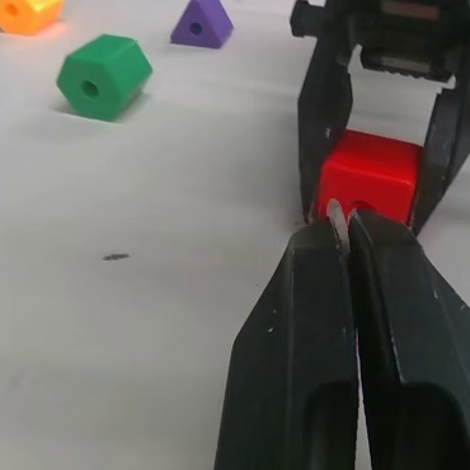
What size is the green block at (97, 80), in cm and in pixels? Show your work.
Actual size ≈ 4.0 cm
Edge pixels: (72, 106), (136, 42)
Size in the image = √((136 - 72)² + (106 - 42)²) = 91 px
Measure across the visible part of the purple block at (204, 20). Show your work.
Actual size ≈ 2.9 cm
Edge pixels: (186, 10), (229, 35)
Size in the image = √((229 - 186)² + (35 - 10)²) = 50 px
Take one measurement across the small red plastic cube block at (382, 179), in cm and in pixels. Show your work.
Actual size ≈ 3.0 cm
Edge pixels: (321, 170), (415, 184)
Size in the image = √((415 - 321)² + (184 - 170)²) = 95 px
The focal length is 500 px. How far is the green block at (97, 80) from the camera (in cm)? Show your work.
Depth = focal length × actual size / size in the image = 500 × 4.0 / 91 = 22.0 cm
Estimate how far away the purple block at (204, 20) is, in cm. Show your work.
Depth = focal length × actual size / size in the image = 500 × 2.9 / 50 = 29.0 cm
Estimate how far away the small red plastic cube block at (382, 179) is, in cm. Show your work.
Depth = focal length × actual size / size in the image = 500 × 3.0 / 95 = 15.8 cm
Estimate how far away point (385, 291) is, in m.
0.069
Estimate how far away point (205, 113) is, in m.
0.233
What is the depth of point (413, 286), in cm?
7.0
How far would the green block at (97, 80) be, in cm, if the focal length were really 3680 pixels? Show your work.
Depth = focal length × actual size / size in the image = 3680 × 4.0 / 91 = 161.8 cm
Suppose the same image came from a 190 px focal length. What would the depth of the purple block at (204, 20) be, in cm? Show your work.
Depth = focal length × actual size / size in the image = 190 × 2.9 / 50 = 11.0 cm
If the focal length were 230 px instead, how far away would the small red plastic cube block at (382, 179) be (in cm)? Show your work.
Depth = focal length × actual size / size in the image = 230 × 3.0 / 95 = 7.3 cm
